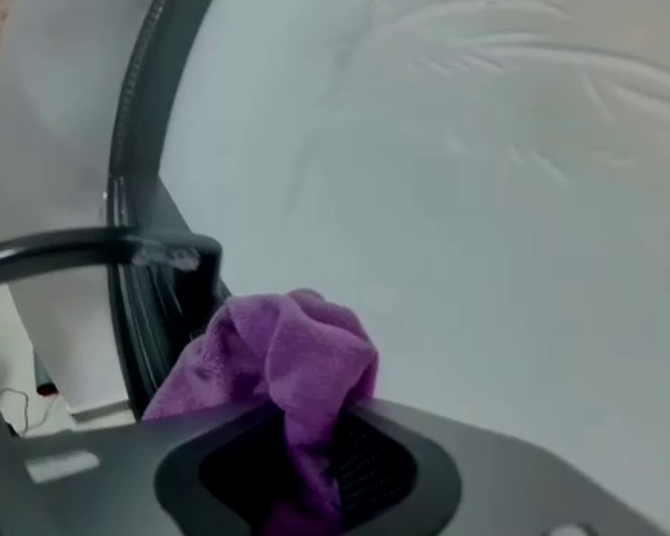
What's the z-distance of point [373, 448] from the camera? [m] Return JSON. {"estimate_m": 0.065}
How much distance separates the camera from the cloth at [282, 356]? [m] Return JSON. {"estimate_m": 0.084}
What's the camera's distance to point [293, 448]? [m] Return JSON. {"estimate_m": 0.078}
Along the viewing direction, how far away is point [421, 415]? [m] Return JSON. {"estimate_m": 0.074}
